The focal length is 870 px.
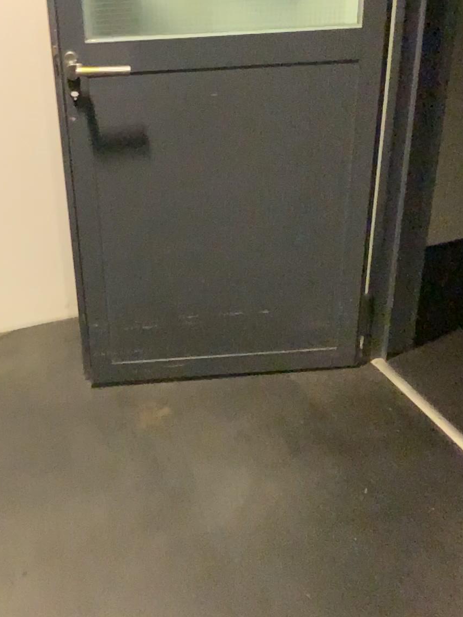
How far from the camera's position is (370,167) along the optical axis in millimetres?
2510

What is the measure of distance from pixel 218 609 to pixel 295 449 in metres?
0.62

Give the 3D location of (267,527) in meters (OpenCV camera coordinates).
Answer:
(0.09, 0.55, 2.17)

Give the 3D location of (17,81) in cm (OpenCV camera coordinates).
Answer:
(-67, -71, 272)

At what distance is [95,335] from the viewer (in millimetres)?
2639

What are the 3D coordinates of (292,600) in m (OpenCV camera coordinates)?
(0.14, 0.66, 1.96)

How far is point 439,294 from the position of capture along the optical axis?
326 cm

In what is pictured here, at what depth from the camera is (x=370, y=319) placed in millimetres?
2821

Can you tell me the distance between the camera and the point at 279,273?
8.63 ft

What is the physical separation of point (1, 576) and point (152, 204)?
108cm

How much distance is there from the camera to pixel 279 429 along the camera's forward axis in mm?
2532

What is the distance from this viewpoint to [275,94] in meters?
2.37

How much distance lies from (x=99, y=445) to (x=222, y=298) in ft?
1.88

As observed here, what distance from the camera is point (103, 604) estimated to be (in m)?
1.95

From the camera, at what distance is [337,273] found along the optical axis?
2676 millimetres
